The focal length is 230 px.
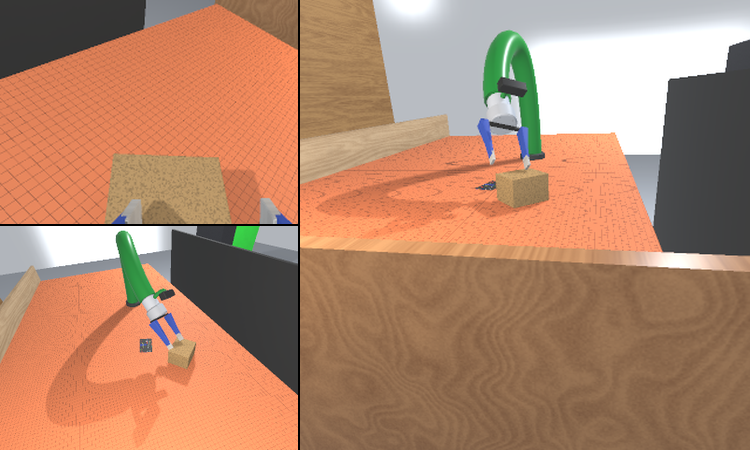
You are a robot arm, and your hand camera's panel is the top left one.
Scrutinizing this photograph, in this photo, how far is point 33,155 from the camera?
262mm

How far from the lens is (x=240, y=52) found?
0.450 m

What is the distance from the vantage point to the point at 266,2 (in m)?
0.511

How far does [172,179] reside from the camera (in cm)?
18.2

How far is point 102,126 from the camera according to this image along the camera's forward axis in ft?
0.963
